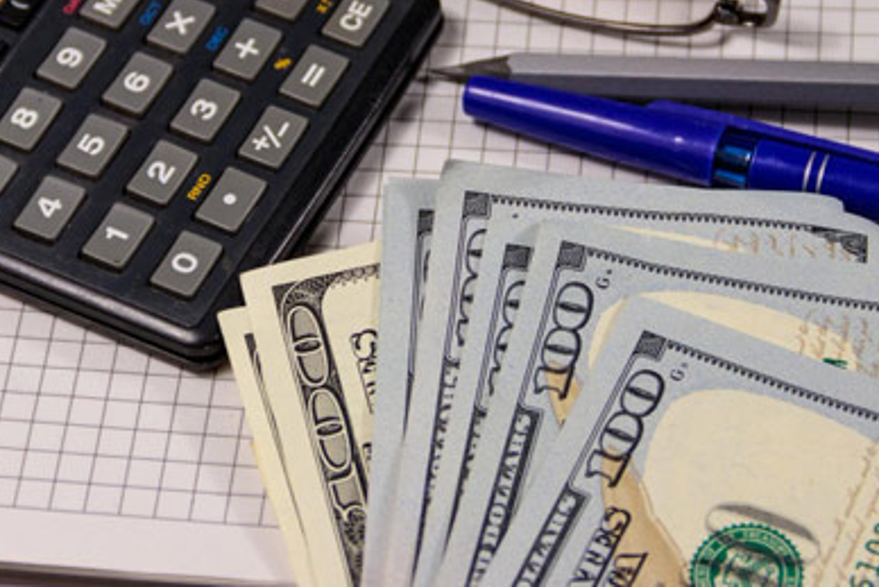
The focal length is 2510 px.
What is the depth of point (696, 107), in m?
0.386
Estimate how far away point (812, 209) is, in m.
0.367
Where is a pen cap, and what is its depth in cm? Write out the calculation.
Pixel: (599, 128)
Edge pixels: (465, 94), (712, 155)
Size in the image = sqrt((712 - 465)**2 + (155 - 94)**2) = 254 px
Actual size ~ 3.9 cm
Distance = focal length * actual size / size in the image = 2510 * 3.9 / 254 = 38.5 cm
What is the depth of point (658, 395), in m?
0.351
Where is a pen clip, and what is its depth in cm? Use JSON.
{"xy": [769, 130], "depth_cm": 38.1}
